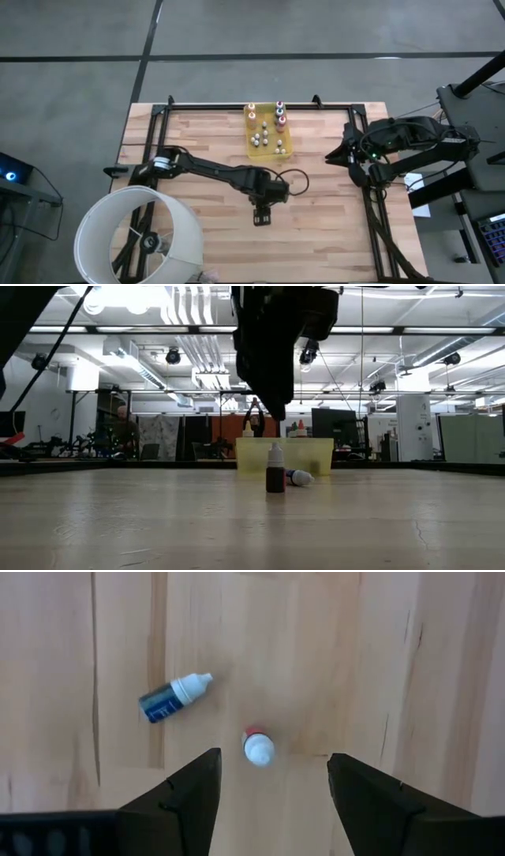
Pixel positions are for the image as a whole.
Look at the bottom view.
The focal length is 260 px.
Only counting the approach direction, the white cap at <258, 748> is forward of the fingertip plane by 4 centimeters.
